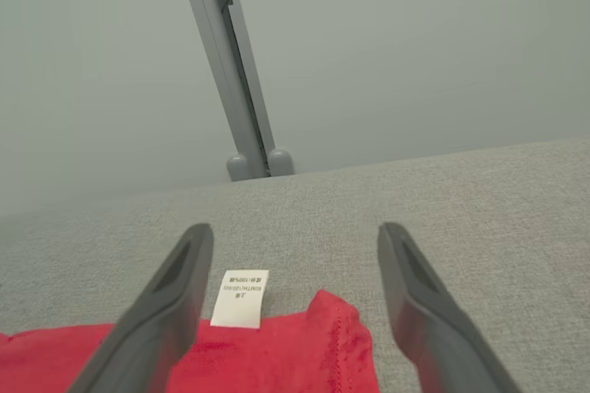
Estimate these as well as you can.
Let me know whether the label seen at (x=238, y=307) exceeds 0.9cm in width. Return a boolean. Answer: True
